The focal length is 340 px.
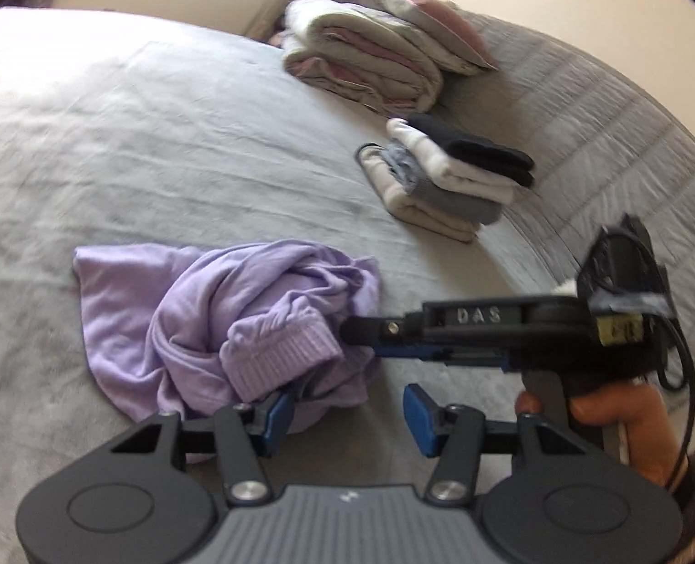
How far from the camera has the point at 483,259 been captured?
0.57m

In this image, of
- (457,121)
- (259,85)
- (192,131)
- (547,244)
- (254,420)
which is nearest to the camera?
(254,420)

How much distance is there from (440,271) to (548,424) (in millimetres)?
369

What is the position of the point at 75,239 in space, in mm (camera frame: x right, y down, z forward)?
(-195, -36, 187)

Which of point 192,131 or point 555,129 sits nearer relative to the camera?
point 192,131

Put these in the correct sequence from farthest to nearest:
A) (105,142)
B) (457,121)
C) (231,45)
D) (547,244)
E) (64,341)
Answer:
(457,121), (231,45), (547,244), (105,142), (64,341)

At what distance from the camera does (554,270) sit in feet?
2.34

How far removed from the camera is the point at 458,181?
44.3 cm

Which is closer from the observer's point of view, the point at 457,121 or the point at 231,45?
the point at 231,45

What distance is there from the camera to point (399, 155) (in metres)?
0.48

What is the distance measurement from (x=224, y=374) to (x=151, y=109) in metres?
0.40

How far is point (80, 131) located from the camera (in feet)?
0.85

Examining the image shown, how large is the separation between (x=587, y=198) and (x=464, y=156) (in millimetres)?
553

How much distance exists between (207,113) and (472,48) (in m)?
0.96

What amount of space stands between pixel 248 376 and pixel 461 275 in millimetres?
387

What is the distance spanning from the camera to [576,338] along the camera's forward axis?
133 mm

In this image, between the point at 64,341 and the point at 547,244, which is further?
the point at 547,244

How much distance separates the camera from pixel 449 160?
0.41 metres

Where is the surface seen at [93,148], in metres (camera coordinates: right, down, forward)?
(-0.256, -0.143, 0.256)

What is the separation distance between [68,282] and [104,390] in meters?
0.08

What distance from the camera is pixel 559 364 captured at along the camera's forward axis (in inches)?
5.98

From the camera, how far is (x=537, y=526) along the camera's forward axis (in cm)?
4.1

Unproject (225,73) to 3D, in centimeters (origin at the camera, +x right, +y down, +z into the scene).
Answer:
(-26.5, -46.5, 61.4)
